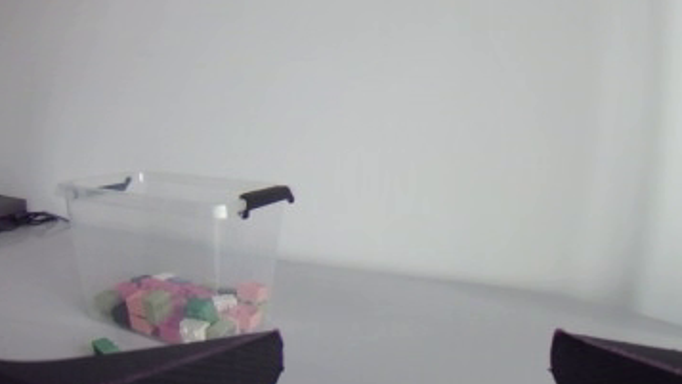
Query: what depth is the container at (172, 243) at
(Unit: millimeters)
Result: 428
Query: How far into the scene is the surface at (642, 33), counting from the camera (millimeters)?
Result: 647
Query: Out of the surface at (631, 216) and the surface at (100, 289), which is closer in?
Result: surface at (100, 289)
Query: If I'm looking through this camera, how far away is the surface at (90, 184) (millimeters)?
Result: 536
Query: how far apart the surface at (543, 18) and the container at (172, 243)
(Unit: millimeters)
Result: 708
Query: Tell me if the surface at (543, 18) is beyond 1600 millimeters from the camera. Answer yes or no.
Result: no
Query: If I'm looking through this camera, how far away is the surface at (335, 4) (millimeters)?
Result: 785
